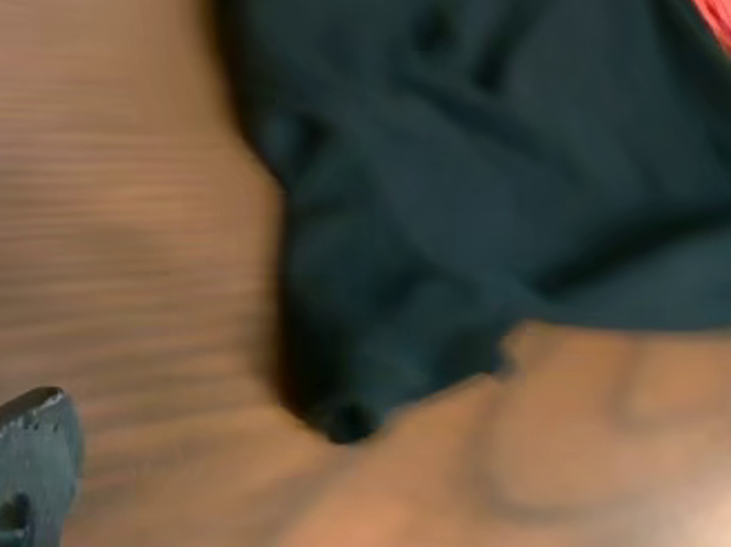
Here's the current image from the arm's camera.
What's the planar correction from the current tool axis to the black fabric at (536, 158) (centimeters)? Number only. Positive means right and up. [5.7, -8.6]
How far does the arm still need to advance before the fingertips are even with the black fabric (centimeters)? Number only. 26.3
